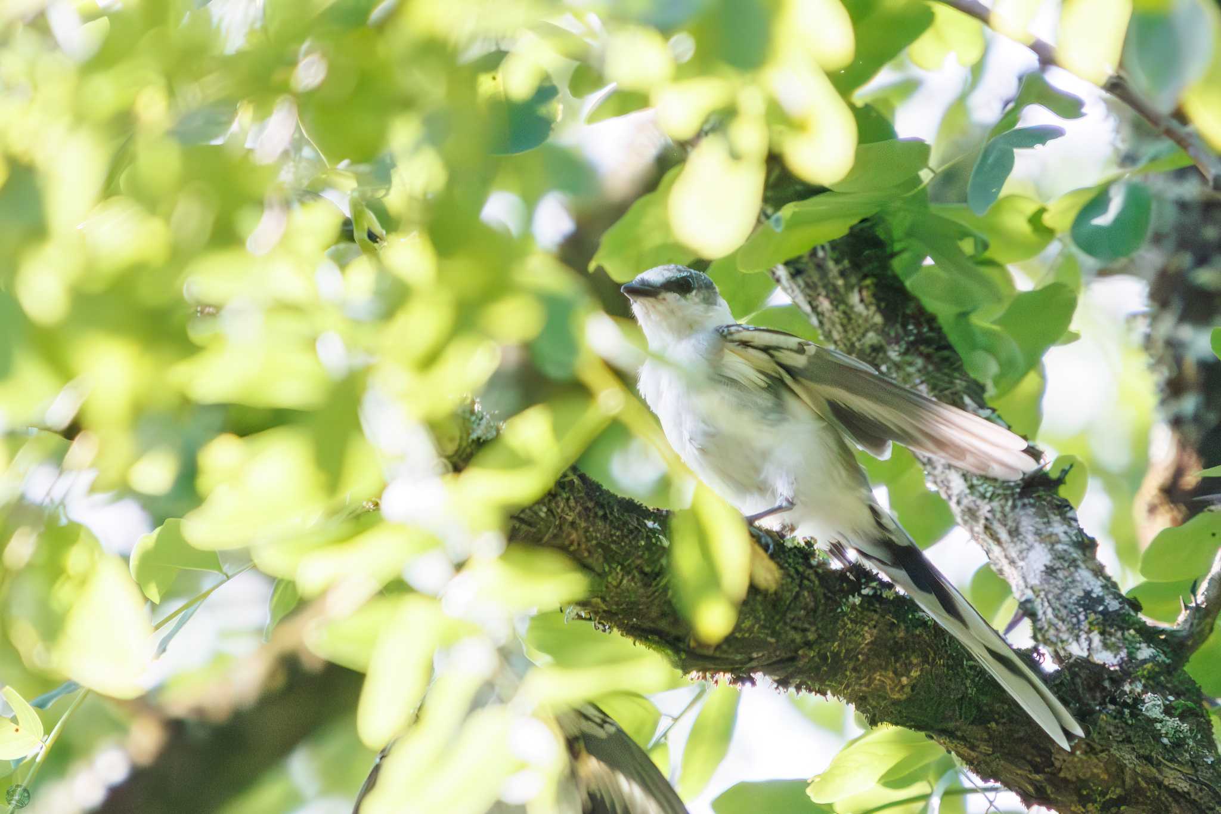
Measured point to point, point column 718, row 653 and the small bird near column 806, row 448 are 14 cm apart.
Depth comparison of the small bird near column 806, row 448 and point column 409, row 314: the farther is the small bird near column 806, row 448.
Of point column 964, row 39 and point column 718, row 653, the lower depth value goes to point column 718, row 653.
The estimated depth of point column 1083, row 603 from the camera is 42 cm.
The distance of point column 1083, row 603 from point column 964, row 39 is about 16 cm.
